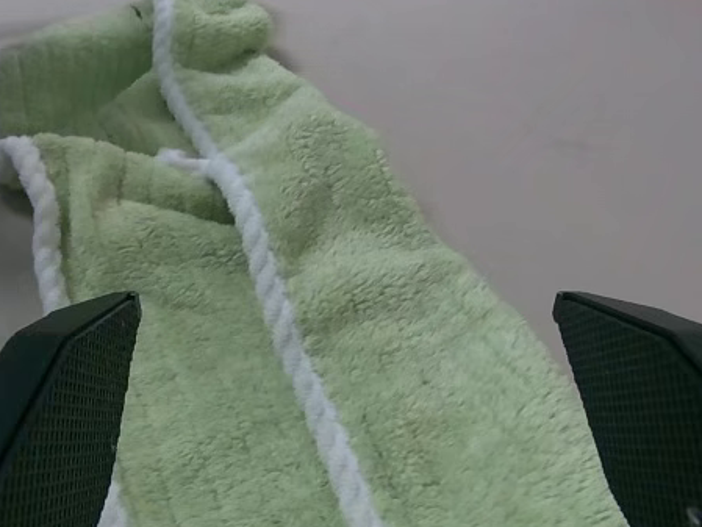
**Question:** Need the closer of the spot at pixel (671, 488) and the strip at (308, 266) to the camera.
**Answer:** spot at pixel (671, 488)

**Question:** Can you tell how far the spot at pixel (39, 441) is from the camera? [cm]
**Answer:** 6.1

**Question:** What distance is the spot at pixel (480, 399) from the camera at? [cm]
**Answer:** 19.2

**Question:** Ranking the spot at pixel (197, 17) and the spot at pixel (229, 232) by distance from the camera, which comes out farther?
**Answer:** spot at pixel (197, 17)

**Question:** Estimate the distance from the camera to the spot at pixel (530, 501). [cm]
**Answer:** 16.8

